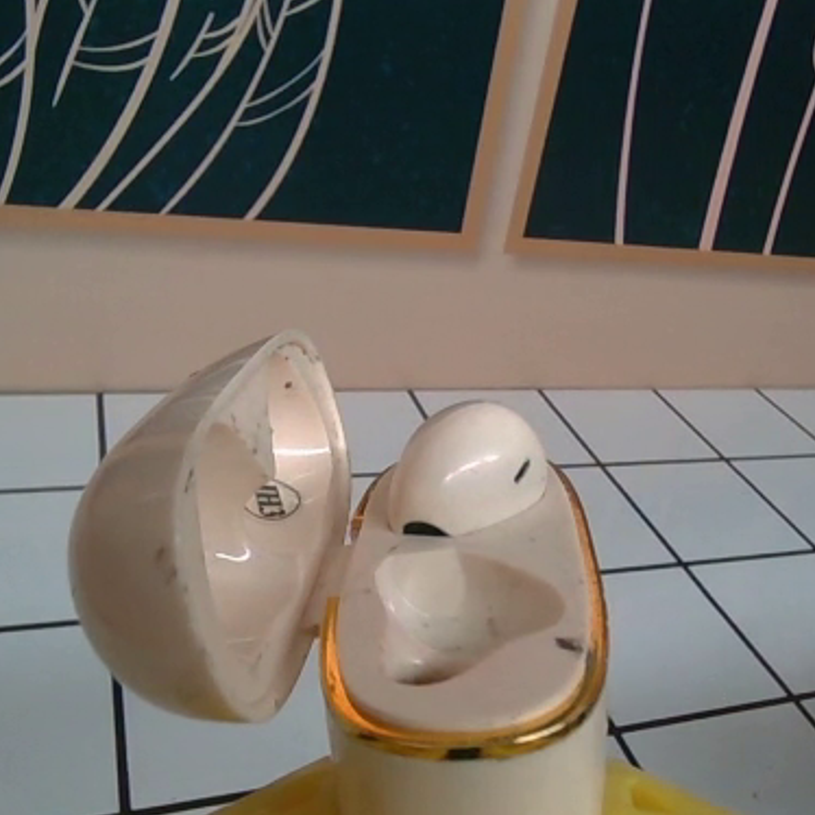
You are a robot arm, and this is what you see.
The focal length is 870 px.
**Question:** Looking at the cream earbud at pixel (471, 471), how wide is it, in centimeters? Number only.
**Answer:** 1.5

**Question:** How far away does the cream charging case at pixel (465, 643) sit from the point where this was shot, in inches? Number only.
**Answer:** 2.9

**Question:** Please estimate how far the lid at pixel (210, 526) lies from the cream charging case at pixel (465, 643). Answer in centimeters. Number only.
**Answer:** 2.7

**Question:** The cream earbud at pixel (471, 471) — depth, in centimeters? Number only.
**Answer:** 8.2

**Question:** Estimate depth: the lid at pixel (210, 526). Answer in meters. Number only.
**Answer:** 0.082

